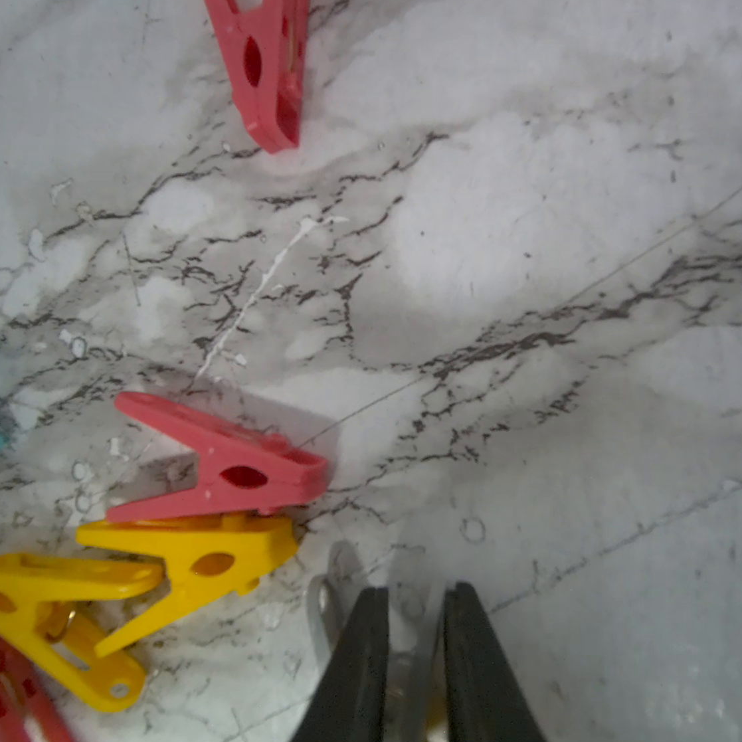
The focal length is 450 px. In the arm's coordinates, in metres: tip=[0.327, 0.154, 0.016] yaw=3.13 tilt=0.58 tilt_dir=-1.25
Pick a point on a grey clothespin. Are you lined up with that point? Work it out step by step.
Grey clothespin: pixel (413, 637)
Where the gripper would land: (424, 602)
Offset right in the picture ≈ -0.002 m
Offset up in the picture ≈ -0.008 m
Picture right, in the arm's axes = (cos(yaw), sin(yaw)) = (cos(3.13), sin(3.13)) = (-1.000, 0.012)
Picture up, in the arm's axes = (-sin(yaw), cos(yaw)) = (-0.012, -1.000)
Move = offset right × picture right + offset up × picture up = -0.002 × (-1.000, 0.012) + (-0.008) × (-0.012, -1.000) = (0.002, 0.008) m
Target = tip + move = (0.327, 0.154) + (0.002, 0.008) = (0.329, 0.162) m
Length of the move = √(0.002² + 0.008²) = 0.008 m
Lined up (within 0.02 m)? 0.008 < 0.02, so yes
